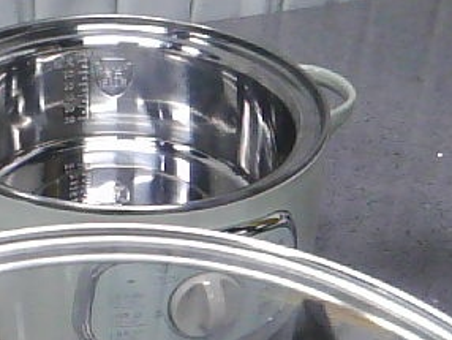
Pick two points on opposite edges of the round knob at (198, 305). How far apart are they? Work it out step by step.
Actual size: about 3.3 cm
Endpoints: (169, 305), (239, 305)
Apparent size = 239 - 169 = 70 px
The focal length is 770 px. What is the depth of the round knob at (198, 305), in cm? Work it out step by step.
Depth = focal length * actual size / apparent size = 770 * 3.3 / 70 = 36.3 cm
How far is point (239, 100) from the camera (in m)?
0.512
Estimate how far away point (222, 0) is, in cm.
90.8
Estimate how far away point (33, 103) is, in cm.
52.6
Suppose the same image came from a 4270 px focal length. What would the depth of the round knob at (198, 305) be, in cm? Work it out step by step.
Depth = focal length * actual size / apparent size = 4270 * 3.3 / 70 = 201.3 cm
